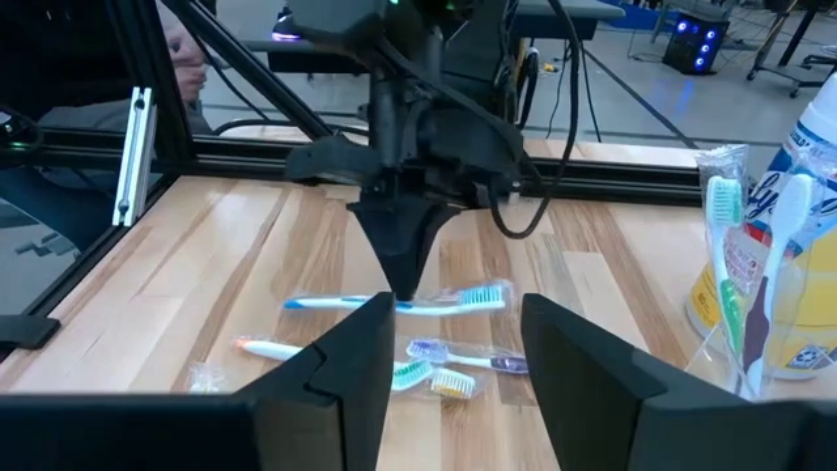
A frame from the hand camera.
Would a move to the left bring the gripper in line with the toothbrush at (791, 208)?
Answer:
No.
After a 50 mm push forward along its pointing axis, is the end effector still shy of the toothbrush at (791, 208)?
Answer:
Yes.
